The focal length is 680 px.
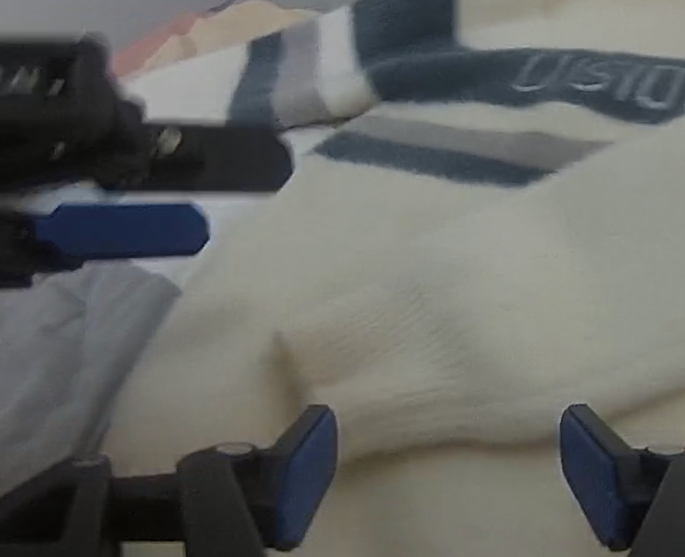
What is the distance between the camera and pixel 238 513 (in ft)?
0.27

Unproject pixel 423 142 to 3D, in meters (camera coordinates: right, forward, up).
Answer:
(0.042, 0.355, 0.072)

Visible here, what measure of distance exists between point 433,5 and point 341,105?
140 millimetres

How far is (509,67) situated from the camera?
394 millimetres

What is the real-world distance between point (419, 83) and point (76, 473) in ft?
1.19

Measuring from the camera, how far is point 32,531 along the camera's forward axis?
82 mm

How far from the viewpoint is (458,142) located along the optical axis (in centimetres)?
34.6

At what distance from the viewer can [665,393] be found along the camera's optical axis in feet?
0.63

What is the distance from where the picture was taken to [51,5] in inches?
62.67

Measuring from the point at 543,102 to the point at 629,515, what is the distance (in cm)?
30.5

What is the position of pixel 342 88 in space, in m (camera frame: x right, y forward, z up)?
(-0.002, 0.429, 0.122)

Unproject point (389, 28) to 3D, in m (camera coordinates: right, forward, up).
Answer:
(0.032, 0.492, 0.188)

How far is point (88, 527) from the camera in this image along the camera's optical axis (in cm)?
7.7

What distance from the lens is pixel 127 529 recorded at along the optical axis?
0.09 metres

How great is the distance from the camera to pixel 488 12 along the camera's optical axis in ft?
1.63
